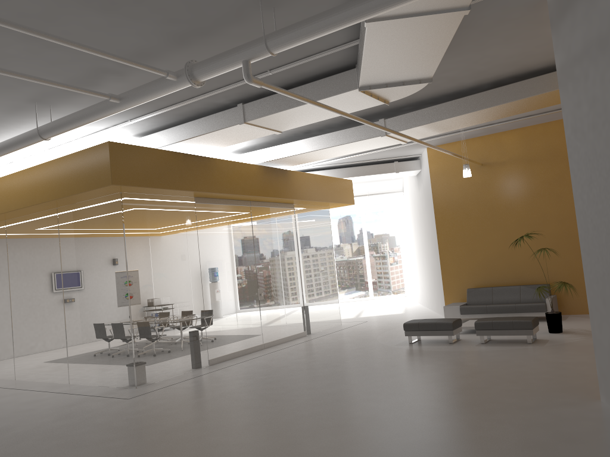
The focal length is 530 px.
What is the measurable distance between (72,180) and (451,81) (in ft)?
21.2

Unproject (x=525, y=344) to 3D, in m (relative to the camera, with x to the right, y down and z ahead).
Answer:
(3.80, 2.01, 9.13)

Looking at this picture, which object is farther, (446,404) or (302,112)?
(302,112)

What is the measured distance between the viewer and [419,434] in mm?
5185

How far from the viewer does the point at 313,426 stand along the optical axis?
227 inches

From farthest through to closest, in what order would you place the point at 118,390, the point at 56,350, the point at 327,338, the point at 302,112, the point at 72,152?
the point at 327,338, the point at 72,152, the point at 56,350, the point at 118,390, the point at 302,112

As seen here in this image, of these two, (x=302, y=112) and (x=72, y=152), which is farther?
(x=72, y=152)

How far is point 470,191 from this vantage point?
1336cm

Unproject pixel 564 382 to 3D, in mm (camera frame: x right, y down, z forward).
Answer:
(3188, 1899, 6491)

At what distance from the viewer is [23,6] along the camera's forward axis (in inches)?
200

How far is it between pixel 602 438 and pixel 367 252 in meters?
17.3

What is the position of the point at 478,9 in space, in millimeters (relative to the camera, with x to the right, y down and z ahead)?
(2006, -2538, 6124)

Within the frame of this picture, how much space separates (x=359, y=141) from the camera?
10262 millimetres

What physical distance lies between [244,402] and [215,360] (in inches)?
132

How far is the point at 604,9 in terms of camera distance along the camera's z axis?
4.80m

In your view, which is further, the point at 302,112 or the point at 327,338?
the point at 327,338

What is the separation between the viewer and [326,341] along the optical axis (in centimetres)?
1172

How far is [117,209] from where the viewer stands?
8.97 m

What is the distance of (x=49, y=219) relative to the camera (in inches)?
397

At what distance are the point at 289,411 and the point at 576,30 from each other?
17.3 ft

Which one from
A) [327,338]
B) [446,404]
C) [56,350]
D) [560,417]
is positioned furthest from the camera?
[327,338]

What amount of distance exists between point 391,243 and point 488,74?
1378 cm

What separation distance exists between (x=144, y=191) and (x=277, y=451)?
5.53 meters
